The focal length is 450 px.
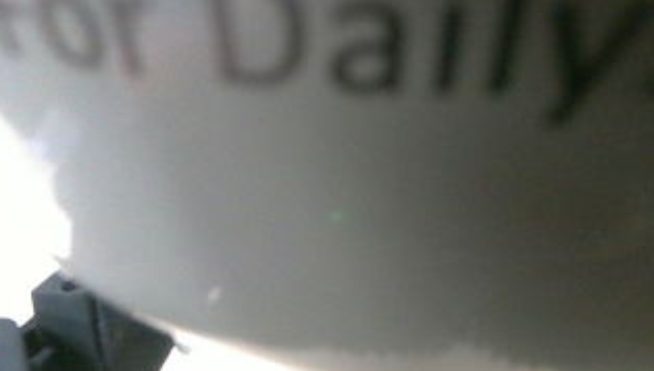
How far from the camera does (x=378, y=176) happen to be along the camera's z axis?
0.130 feet

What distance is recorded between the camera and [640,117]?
0.114ft

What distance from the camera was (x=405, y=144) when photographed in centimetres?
3.8

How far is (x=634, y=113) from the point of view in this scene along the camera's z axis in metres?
0.04

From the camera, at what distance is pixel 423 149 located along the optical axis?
3.8cm

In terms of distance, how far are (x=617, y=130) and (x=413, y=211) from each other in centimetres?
1.8

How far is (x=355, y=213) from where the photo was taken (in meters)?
0.04

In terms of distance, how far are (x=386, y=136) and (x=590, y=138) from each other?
0.055ft

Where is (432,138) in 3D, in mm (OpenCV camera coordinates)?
(9, -4, 37)

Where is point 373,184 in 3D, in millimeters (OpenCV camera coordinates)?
(4, 0, 40)

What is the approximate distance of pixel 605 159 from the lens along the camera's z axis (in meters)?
0.04

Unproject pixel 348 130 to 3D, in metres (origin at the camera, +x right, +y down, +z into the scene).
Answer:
(0.002, -0.005, 0.038)

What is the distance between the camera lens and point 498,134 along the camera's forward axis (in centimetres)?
3.7

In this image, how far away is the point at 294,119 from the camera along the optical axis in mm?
38
